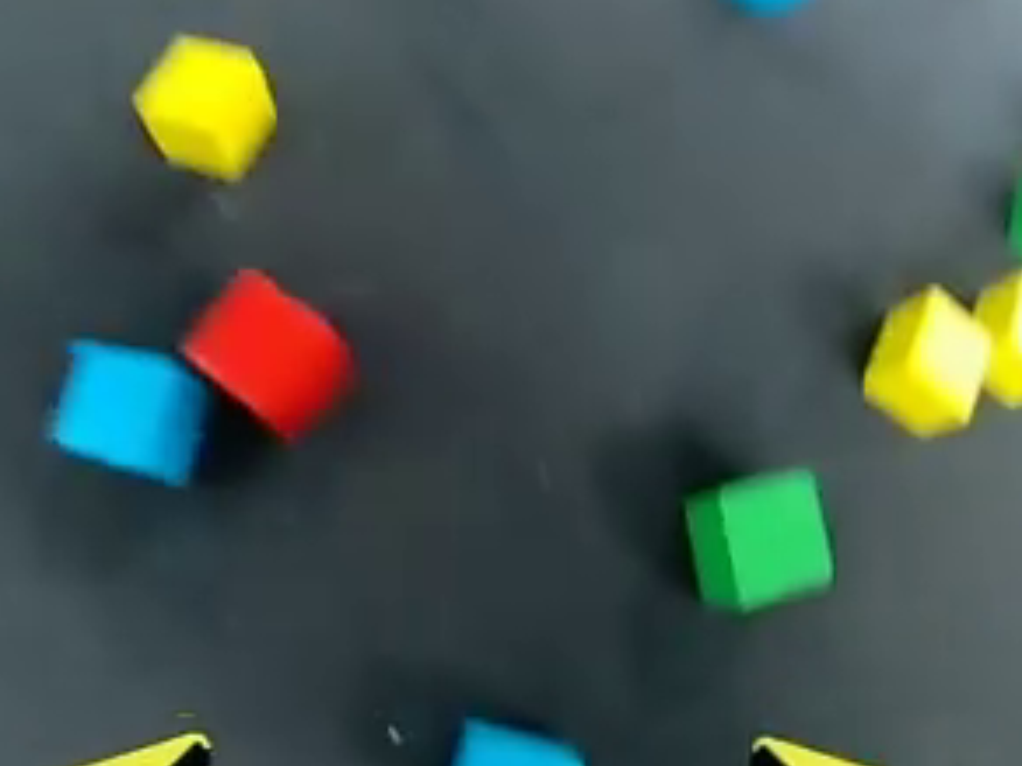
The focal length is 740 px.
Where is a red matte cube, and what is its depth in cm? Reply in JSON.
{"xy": [260, 344], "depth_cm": 18.7}
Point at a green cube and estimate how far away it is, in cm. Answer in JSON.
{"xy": [761, 536], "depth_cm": 18.5}
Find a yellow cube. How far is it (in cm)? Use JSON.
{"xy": [208, 99], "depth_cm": 19.7}
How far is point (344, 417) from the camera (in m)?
0.21
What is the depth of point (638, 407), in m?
0.22
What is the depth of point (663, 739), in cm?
20.4
